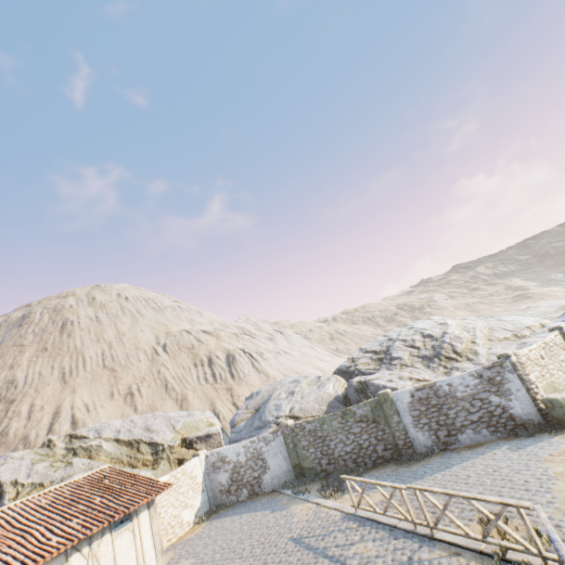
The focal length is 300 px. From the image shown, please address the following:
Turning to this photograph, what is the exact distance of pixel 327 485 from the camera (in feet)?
48.6

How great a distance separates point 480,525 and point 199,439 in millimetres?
16992

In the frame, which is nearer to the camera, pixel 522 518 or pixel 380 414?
pixel 522 518

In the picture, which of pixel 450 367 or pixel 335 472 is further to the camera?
pixel 450 367

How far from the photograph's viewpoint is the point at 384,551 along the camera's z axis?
874 cm

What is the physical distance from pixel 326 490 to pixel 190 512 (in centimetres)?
806

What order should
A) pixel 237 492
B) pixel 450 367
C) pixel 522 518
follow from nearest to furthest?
pixel 522 518, pixel 237 492, pixel 450 367

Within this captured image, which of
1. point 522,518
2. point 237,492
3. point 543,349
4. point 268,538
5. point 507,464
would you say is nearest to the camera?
point 522,518

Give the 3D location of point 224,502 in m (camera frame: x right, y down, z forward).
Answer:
(-3.45, 13.13, 17.77)

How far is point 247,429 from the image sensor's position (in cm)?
2163

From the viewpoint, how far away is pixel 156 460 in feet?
63.1

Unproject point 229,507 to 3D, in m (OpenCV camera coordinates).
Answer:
(-3.07, 12.97, 17.20)

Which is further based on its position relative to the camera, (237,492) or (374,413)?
(237,492)

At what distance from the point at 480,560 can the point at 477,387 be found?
8427 mm

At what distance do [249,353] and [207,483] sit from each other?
3474cm

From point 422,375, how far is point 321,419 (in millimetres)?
7661

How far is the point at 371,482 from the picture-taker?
1052 cm

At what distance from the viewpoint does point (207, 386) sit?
4474 centimetres

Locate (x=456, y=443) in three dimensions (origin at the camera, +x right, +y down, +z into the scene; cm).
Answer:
(816, 757, 1421)

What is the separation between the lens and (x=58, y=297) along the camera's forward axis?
3004 inches

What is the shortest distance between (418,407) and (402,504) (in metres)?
5.16

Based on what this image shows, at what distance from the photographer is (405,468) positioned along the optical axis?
13976 mm

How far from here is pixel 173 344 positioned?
57447mm
